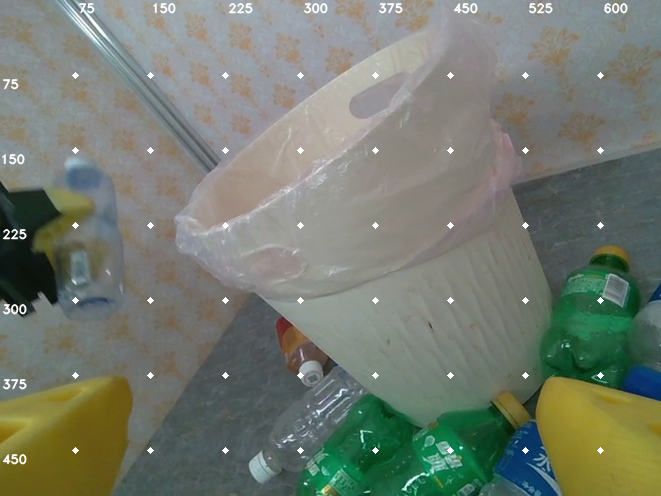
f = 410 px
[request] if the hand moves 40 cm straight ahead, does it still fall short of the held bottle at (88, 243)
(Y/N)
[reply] N
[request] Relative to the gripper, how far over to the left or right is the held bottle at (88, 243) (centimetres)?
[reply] 22.1 cm to the left
